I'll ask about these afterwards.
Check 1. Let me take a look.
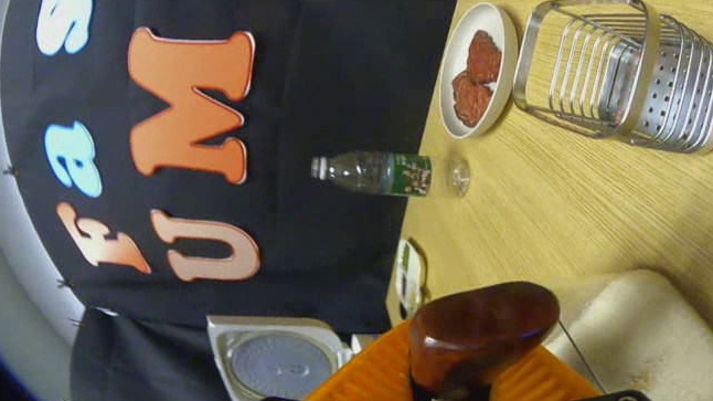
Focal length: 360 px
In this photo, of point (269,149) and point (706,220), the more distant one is point (269,149).
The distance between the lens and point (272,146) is 0.808 meters.
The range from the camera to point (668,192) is 0.168 meters.
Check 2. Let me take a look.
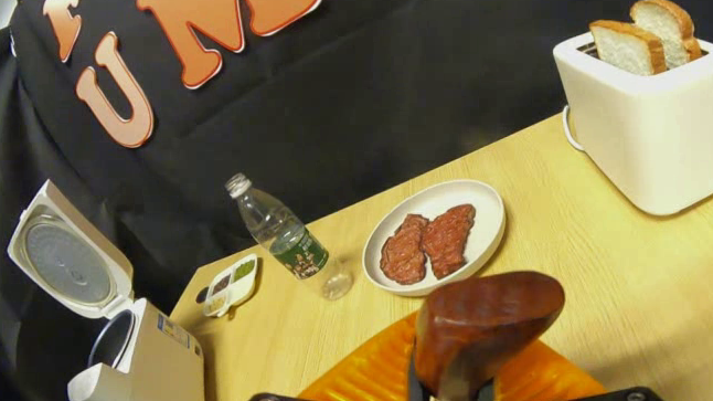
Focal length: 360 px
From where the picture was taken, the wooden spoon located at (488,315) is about 0.071 meters away.
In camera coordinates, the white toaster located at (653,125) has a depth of 0.193 meters.
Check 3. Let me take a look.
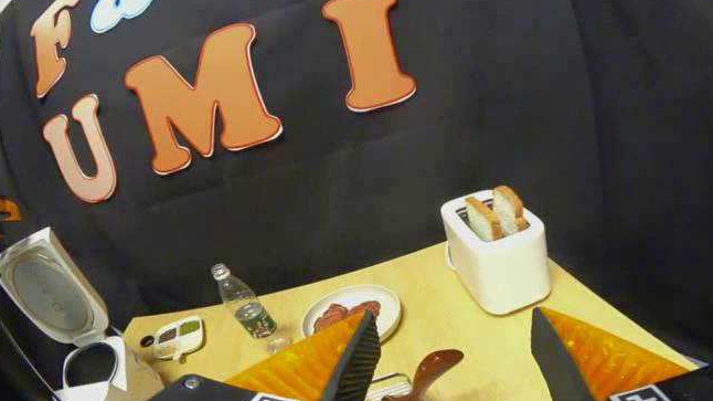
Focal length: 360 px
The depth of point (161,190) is 0.856 meters.
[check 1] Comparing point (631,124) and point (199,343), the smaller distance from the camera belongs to point (631,124).
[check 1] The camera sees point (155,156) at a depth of 0.792 meters.
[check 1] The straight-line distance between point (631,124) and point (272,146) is 0.769 meters.
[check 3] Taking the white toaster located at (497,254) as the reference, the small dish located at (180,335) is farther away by 0.289 meters.
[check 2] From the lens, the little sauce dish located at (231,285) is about 0.699 meters away.
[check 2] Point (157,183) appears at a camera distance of 0.945 meters.
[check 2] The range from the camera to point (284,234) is 0.449 meters.
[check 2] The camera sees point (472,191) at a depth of 0.471 meters.
